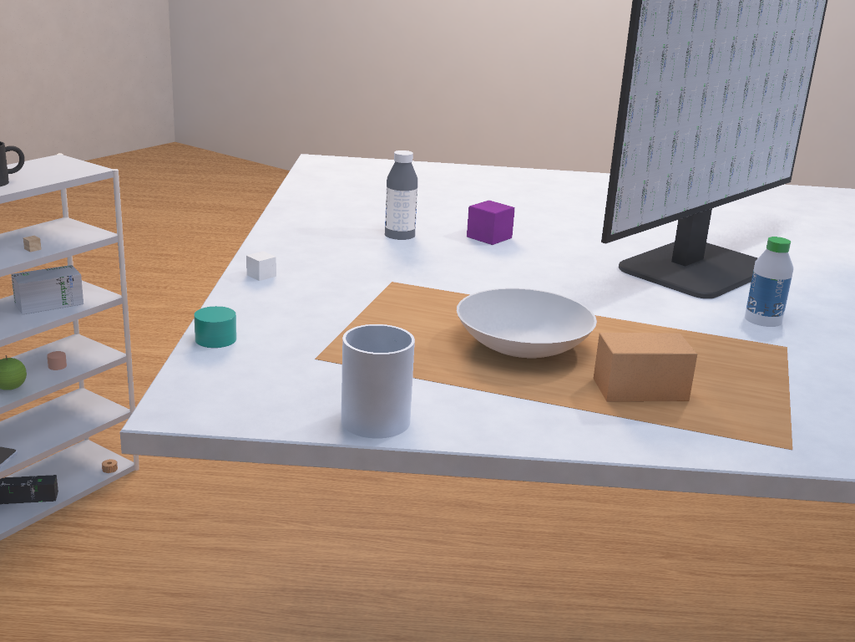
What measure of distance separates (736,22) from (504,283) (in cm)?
49.3

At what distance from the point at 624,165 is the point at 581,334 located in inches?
9.56

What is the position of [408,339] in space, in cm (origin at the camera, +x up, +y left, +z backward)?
(-2.0, 2.0, -104.9)

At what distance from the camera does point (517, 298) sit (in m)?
1.334

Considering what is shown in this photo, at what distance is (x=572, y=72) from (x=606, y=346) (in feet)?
9.648

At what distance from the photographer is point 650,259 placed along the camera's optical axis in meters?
1.575

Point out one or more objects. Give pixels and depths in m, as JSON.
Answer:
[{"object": "bottle", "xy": [770, 284], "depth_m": 1.349}]

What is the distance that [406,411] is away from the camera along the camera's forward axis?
41.15 inches

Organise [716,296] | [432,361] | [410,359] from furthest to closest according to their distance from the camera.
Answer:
1. [716,296]
2. [432,361]
3. [410,359]

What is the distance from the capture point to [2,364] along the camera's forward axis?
2.038 metres

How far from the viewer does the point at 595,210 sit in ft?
6.050

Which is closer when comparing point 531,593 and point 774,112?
point 774,112

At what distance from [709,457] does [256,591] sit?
1.204m

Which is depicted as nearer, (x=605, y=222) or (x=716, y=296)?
(x=605, y=222)

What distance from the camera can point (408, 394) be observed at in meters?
1.041

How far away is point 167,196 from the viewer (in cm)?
438.1

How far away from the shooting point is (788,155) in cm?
167.0

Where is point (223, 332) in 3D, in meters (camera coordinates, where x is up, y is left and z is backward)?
(-0.014, 0.248, -1.211)
